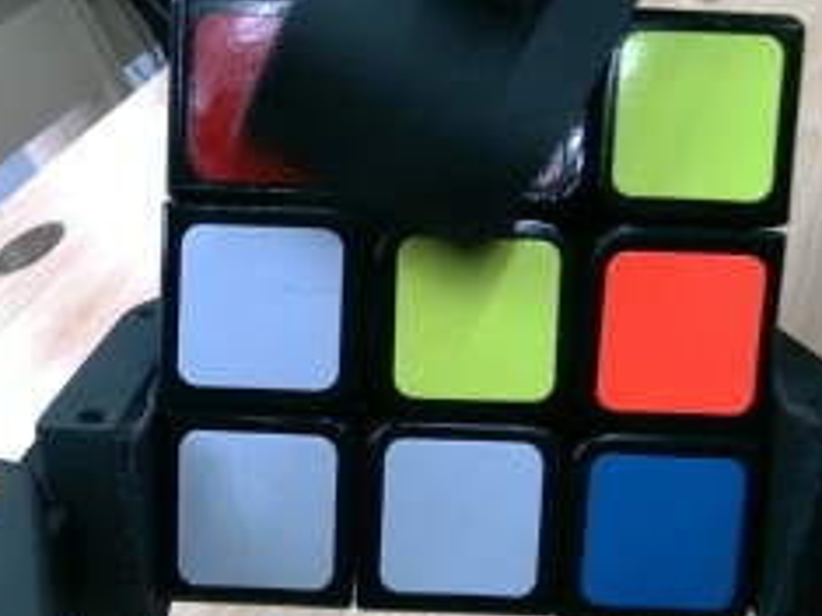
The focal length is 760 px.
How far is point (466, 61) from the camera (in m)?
0.065
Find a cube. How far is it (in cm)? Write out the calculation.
Location: (470, 386)
Edge pixels: (164, 293), (775, 321)
Size in pixels = √((775 - 164)² + (321 - 293)²) = 612 px
True size ≈ 6.3 cm
Distance = focal length × true size / size in pixels = 760 × 6.3 / 612 = 7.8 cm
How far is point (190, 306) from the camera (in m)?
0.079
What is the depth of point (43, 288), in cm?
40.6
